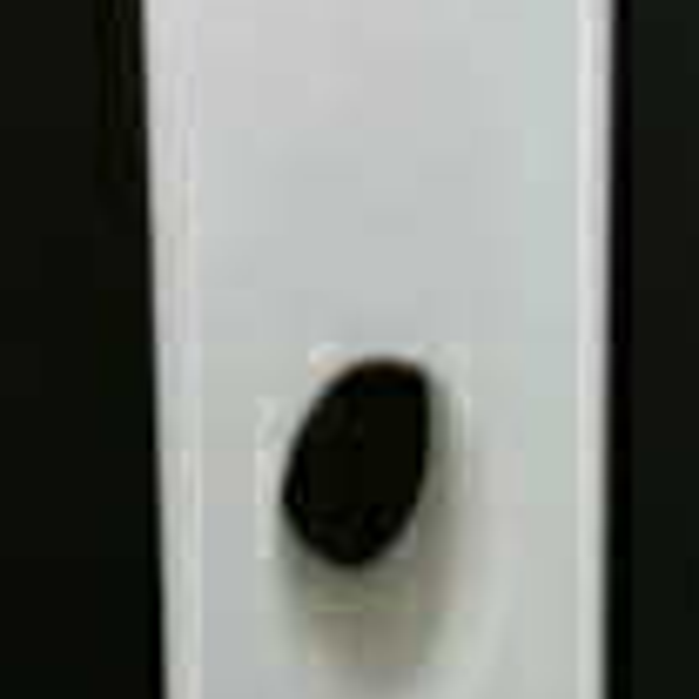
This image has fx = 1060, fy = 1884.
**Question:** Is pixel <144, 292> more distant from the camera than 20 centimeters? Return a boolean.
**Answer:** False

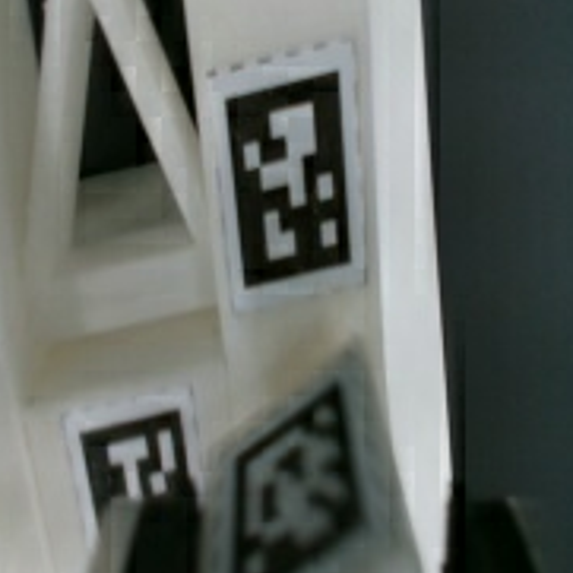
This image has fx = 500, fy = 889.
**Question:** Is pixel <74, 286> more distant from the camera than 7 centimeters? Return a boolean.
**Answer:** True

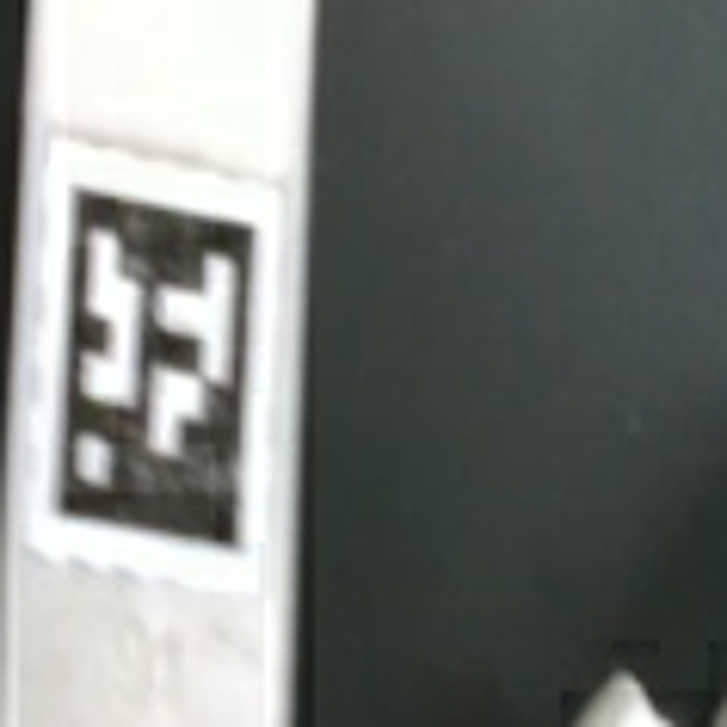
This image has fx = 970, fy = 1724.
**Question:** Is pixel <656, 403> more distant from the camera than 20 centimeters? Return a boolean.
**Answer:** False

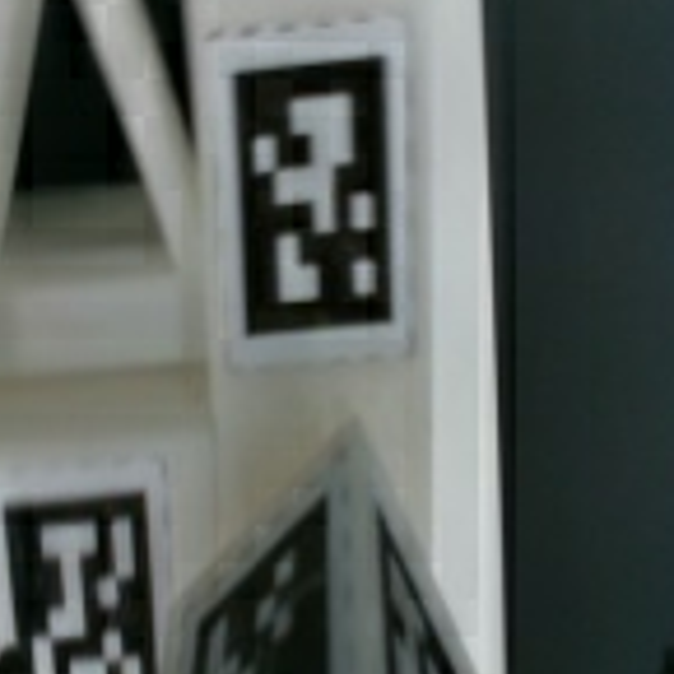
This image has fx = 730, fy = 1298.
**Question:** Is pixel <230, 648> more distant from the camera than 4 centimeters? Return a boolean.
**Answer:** True

